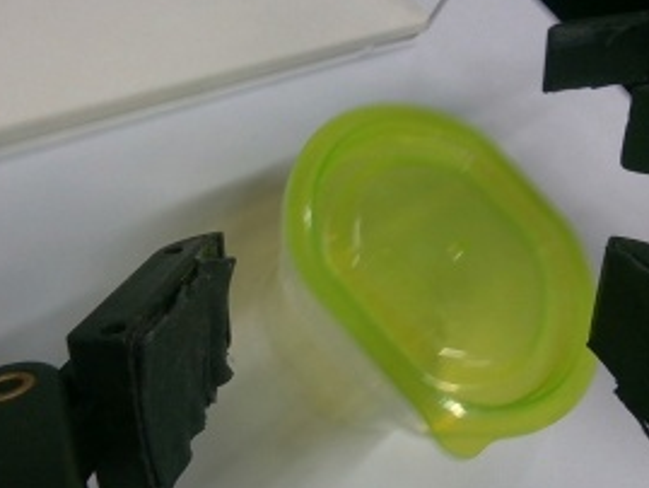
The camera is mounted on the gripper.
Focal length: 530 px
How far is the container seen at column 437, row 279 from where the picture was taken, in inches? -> 5.9 in
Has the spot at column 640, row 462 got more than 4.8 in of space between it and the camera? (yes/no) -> yes
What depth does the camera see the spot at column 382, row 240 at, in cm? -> 14.8 cm
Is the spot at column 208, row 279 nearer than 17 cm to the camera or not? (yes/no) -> yes
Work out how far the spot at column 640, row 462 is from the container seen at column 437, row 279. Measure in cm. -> 15.5 cm
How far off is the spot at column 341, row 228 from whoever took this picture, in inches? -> 5.6 in
